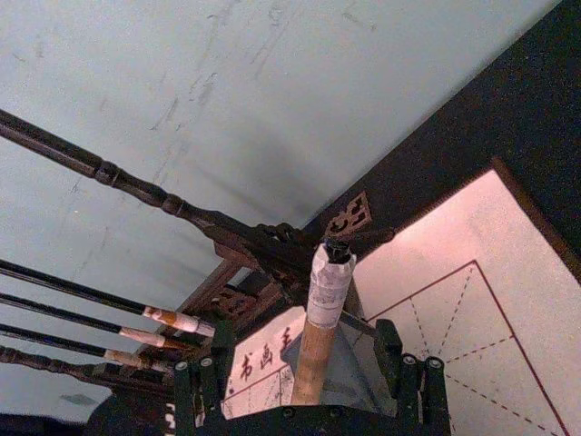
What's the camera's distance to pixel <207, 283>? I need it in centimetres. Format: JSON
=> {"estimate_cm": 27.4}
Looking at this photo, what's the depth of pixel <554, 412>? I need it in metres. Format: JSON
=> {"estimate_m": 0.161}
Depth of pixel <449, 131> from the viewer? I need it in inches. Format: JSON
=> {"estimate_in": 11.2}
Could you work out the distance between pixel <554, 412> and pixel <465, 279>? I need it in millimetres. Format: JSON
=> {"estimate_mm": 79}
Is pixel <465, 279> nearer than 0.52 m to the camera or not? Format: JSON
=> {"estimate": true}
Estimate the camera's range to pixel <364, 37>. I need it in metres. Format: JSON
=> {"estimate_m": 0.267}
